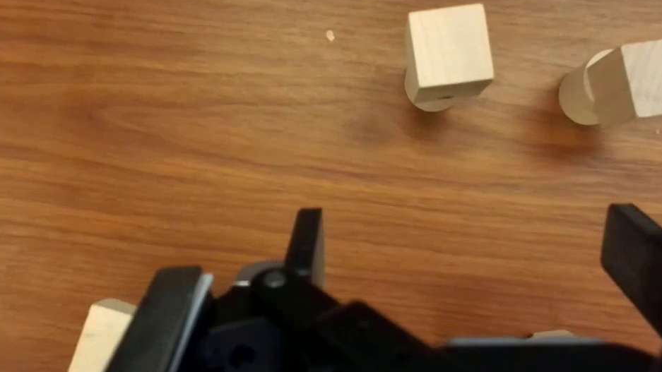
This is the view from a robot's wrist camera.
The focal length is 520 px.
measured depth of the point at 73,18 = 27.6 cm
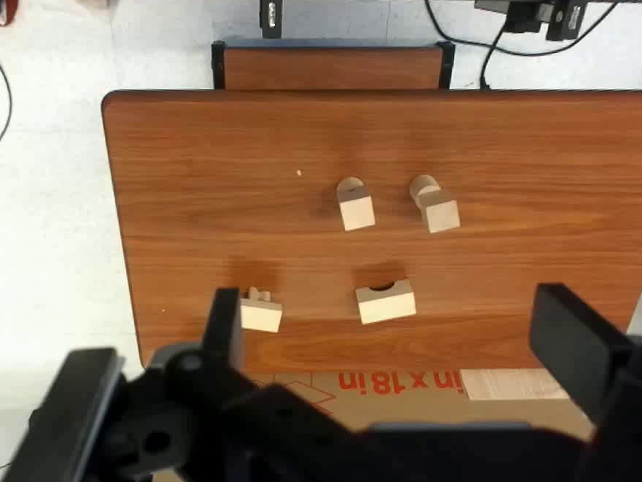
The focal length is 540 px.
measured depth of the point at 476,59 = 120.6 cm
